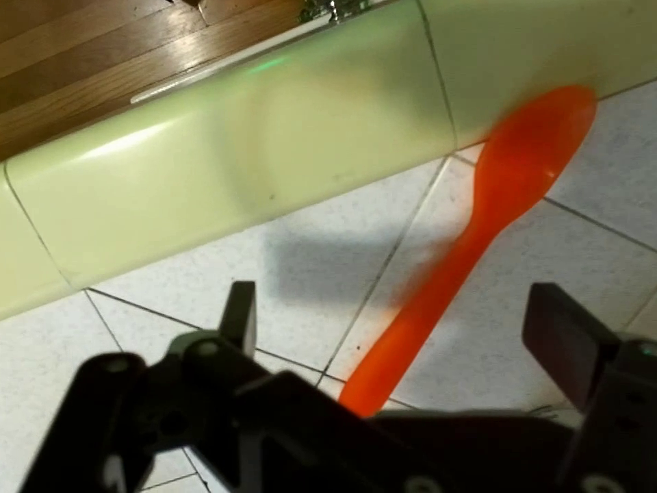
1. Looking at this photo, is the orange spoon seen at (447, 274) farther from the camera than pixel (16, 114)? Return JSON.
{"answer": false}
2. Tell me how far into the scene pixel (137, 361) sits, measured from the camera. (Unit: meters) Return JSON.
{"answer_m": 0.11}
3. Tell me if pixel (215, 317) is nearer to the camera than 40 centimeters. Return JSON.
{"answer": true}
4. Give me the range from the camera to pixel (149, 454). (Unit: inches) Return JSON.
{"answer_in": 4}
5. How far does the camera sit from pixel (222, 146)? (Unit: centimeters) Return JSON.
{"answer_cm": 17}
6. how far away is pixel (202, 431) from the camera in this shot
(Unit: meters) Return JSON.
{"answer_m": 0.11}
